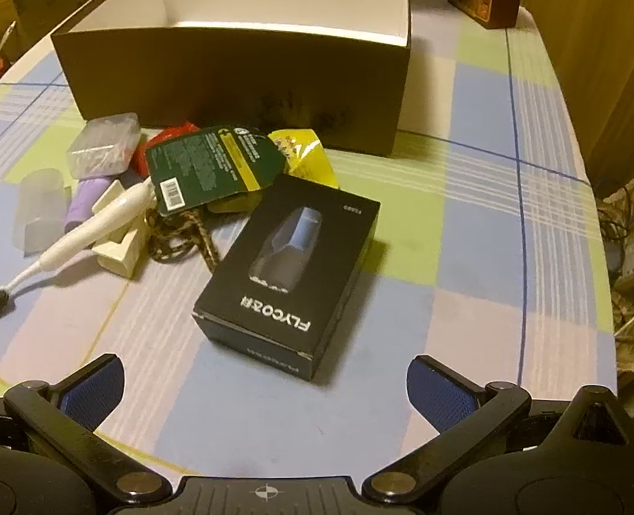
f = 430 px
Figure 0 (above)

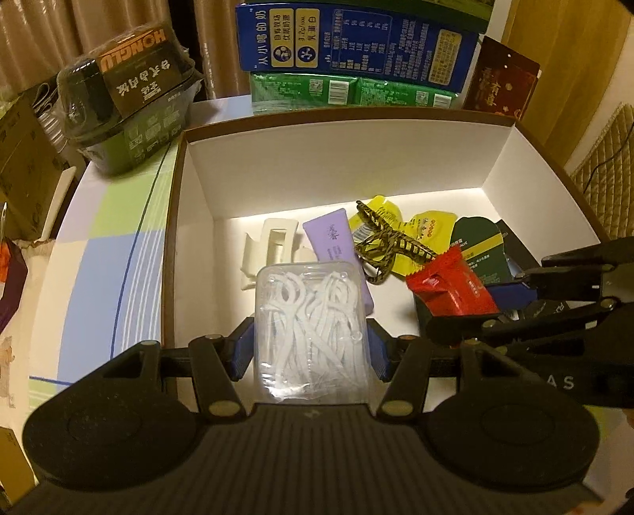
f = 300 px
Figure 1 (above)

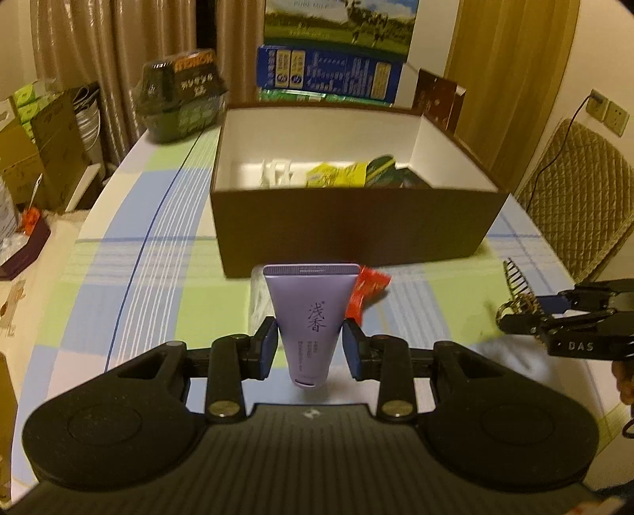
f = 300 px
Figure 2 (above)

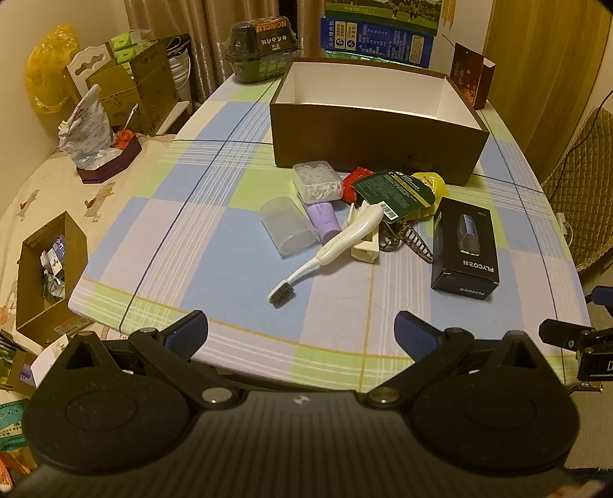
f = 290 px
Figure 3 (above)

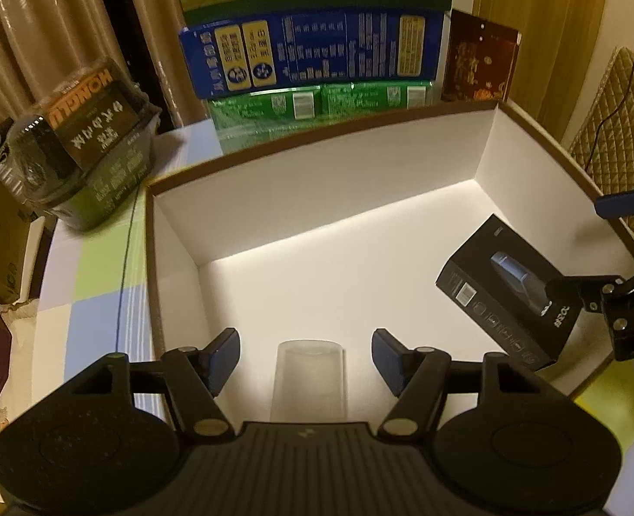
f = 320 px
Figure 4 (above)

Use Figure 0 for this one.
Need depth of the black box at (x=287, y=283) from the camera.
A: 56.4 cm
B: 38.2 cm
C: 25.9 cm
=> C
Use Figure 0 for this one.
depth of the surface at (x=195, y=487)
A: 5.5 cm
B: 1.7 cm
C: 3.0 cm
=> A
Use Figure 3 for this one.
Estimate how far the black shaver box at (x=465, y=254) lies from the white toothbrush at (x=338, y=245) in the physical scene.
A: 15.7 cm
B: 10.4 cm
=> A
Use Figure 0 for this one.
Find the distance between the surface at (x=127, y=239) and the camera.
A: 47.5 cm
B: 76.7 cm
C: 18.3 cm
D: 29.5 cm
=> D
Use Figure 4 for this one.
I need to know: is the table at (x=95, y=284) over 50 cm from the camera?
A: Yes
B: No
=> B
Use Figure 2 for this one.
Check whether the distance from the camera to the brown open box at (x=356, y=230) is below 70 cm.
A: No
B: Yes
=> B
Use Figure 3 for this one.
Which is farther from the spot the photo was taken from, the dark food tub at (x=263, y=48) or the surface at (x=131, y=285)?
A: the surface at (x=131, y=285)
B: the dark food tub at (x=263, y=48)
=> B
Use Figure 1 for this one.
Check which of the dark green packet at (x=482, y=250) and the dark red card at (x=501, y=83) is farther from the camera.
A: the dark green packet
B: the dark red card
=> B
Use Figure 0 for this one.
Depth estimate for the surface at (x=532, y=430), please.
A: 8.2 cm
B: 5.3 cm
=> A
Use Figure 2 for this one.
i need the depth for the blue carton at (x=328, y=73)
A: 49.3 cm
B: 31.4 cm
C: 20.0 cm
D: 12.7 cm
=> A
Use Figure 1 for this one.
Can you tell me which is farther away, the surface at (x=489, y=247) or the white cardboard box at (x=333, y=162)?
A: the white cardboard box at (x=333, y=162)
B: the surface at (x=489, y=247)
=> A
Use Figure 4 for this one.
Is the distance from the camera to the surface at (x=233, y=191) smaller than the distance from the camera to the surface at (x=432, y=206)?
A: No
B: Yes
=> B
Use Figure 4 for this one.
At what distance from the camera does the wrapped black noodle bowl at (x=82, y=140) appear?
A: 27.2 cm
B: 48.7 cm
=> A
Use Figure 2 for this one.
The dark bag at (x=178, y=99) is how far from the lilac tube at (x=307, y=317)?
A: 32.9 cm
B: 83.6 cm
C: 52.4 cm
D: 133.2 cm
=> C
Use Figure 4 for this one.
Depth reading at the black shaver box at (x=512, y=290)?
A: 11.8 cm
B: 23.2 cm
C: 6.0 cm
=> B
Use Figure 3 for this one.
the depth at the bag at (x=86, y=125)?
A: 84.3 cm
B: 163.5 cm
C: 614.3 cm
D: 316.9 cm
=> A
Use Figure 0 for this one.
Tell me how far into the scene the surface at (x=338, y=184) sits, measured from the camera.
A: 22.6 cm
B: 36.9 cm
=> B
